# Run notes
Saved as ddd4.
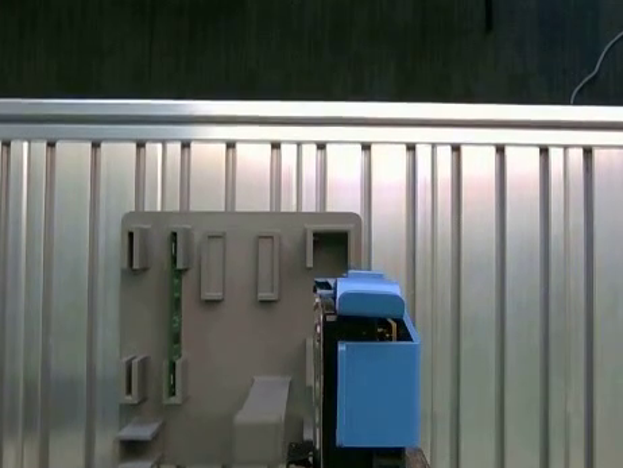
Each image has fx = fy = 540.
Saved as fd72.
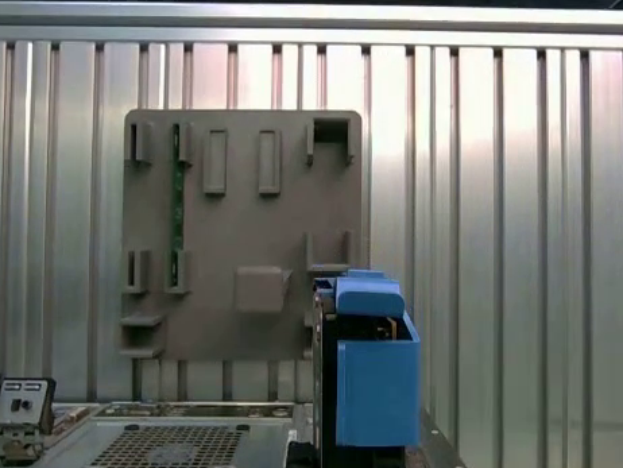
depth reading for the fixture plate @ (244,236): 0.460 meters
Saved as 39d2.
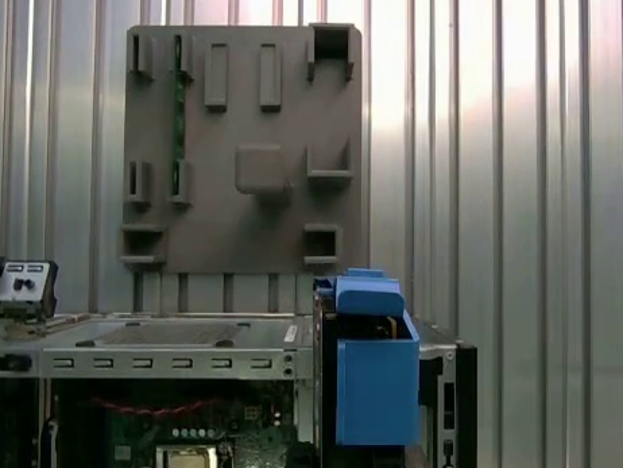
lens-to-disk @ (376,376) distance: 0.121 meters
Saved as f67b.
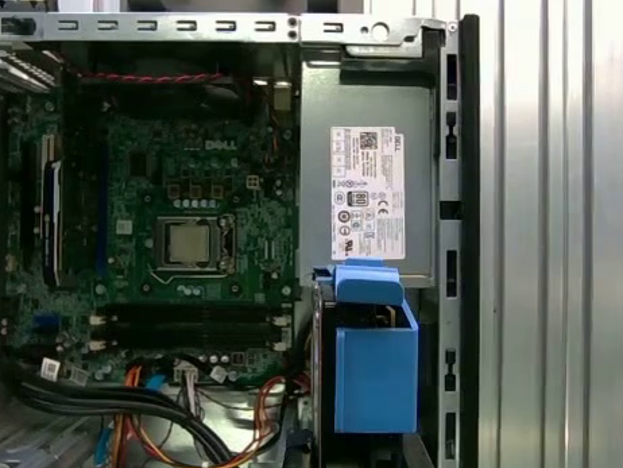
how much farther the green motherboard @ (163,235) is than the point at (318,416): 0.310 meters
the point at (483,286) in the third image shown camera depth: 0.468 meters
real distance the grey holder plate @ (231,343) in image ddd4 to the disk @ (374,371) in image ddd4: 0.350 meters
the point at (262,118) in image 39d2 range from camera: 0.465 meters
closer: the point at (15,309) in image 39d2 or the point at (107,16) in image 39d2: The point at (15,309) in image 39d2
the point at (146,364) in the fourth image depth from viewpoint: 0.433 meters
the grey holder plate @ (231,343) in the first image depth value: 0.454 meters
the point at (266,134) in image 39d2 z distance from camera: 0.465 meters
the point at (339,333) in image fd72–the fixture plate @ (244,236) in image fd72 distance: 0.337 meters
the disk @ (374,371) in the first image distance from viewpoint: 0.119 meters
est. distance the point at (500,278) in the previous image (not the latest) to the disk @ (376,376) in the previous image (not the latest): 0.379 meters
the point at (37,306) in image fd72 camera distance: 0.469 meters
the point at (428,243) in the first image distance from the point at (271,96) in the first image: 0.915 meters
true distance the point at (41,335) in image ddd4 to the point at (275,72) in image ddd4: 0.970 meters
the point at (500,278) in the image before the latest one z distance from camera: 0.468 meters
